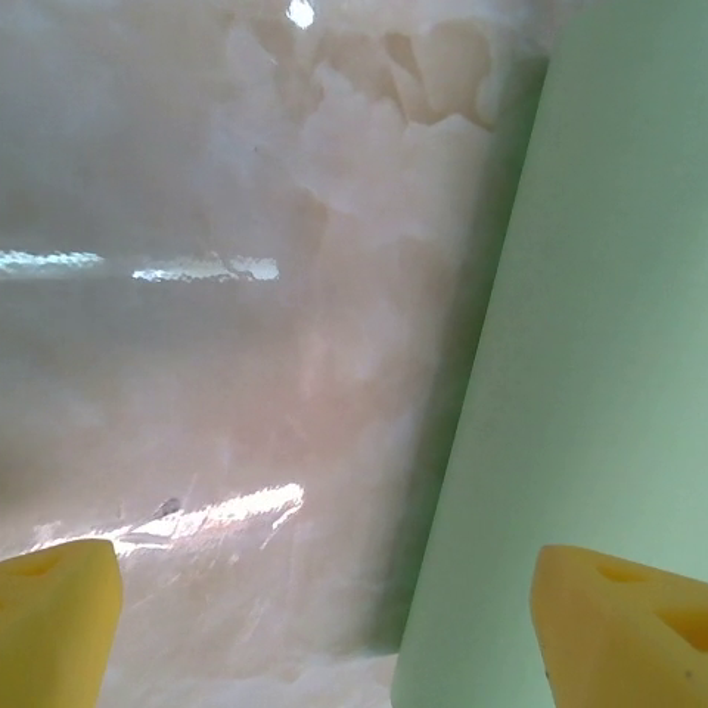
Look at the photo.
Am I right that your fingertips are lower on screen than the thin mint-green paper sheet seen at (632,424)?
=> Yes
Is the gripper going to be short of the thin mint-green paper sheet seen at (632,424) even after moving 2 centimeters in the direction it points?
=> Yes
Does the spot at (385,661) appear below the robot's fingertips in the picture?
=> Yes
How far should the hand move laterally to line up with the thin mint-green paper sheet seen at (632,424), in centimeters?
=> Right: 6.9 centimeters
